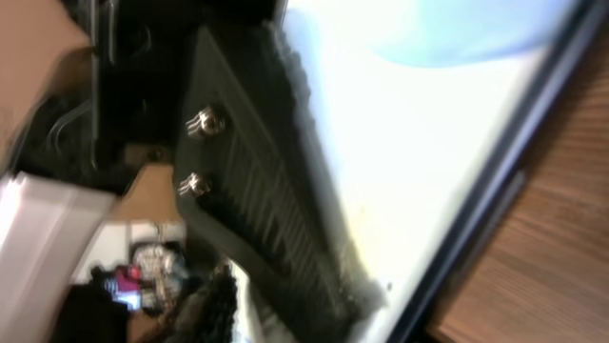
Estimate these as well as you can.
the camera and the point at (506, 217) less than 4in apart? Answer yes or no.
no
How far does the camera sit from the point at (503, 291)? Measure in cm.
27.8cm
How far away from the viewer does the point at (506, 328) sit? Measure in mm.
275mm
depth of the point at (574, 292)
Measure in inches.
9.3in
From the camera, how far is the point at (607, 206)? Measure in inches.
8.7in
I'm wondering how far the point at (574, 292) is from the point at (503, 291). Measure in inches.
2.1in
